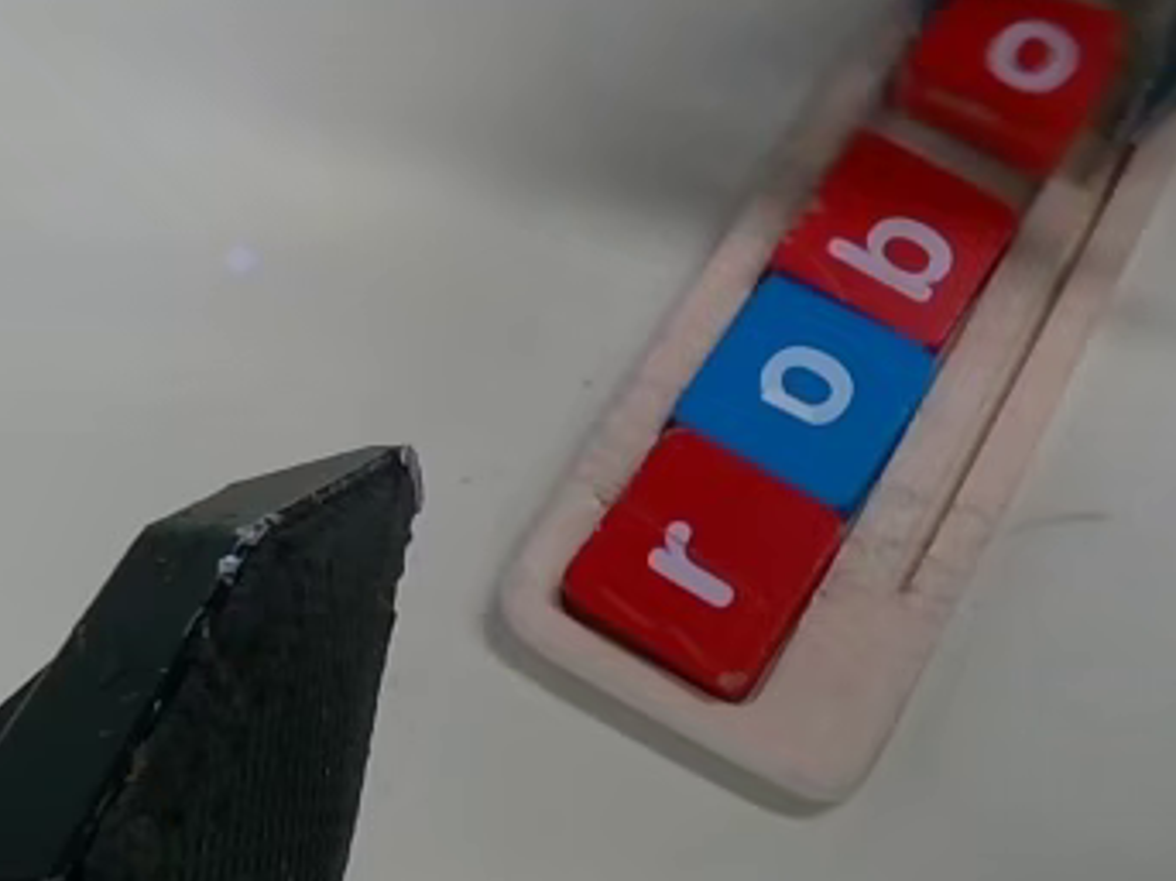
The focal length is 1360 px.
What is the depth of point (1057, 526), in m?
0.201
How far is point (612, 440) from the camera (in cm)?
20.4
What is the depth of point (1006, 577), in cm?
19.7
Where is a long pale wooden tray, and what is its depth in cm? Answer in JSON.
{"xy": [814, 728], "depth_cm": 18.6}
